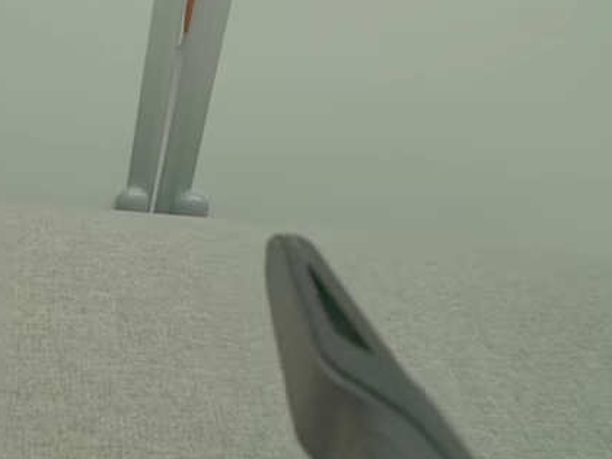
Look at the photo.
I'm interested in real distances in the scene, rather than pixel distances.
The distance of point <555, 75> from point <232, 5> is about thirty-nine centimetres.
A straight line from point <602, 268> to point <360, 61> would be thirty-five centimetres long.
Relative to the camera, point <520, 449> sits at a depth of thirty-four centimetres.
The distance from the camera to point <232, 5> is seventy-four centimetres.
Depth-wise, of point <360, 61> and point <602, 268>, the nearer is point <602, 268>.
